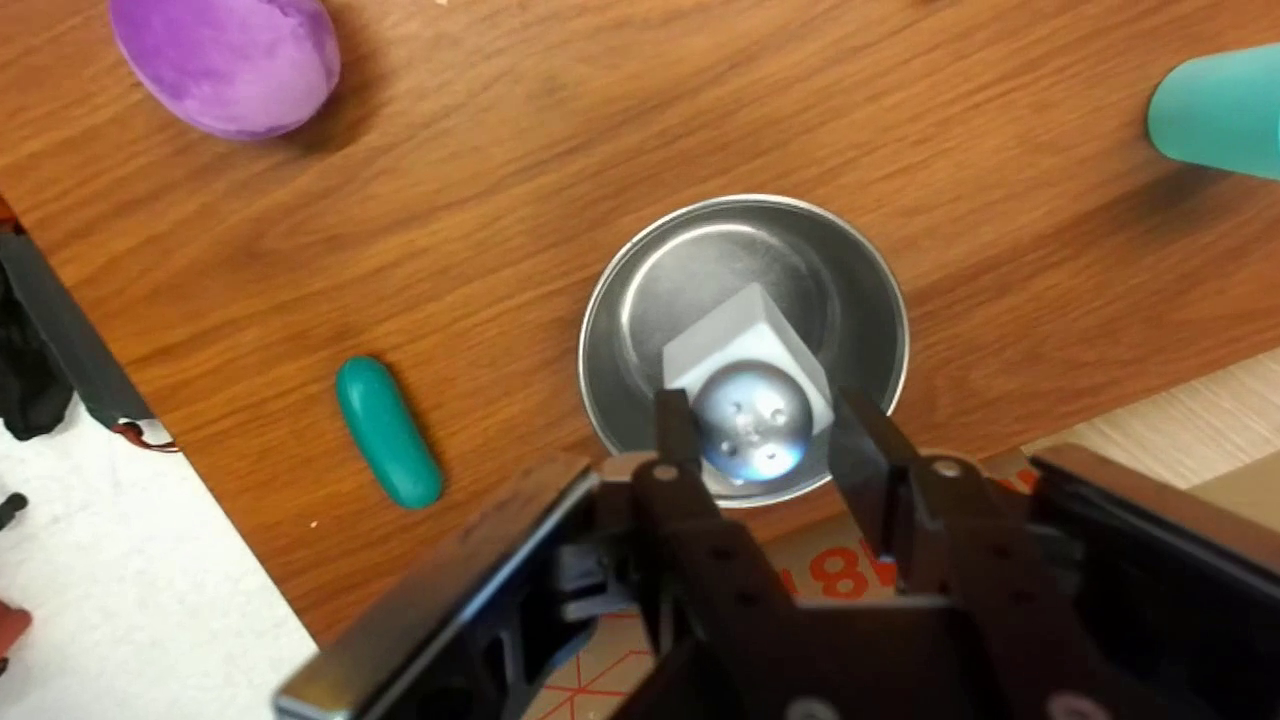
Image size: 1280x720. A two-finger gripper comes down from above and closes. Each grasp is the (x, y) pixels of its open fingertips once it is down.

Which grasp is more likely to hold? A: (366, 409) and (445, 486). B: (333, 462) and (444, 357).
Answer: B

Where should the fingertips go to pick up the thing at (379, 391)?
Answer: [[347, 440], [444, 408]]

